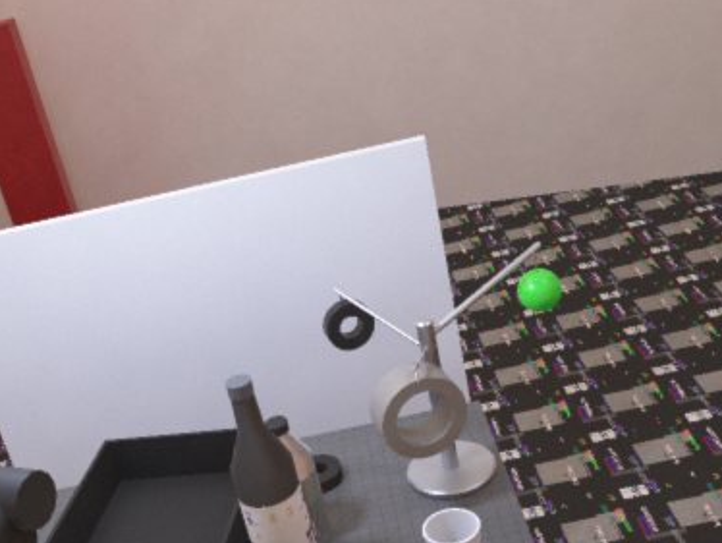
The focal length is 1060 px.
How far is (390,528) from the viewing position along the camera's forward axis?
1383 mm

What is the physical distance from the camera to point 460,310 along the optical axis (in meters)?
1.379

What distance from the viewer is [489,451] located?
1.477m

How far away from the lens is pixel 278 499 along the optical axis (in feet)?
4.010

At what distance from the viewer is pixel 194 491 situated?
154.0 cm

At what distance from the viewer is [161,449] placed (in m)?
1.568

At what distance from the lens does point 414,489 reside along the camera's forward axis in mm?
1444

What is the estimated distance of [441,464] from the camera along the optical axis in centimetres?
146.9
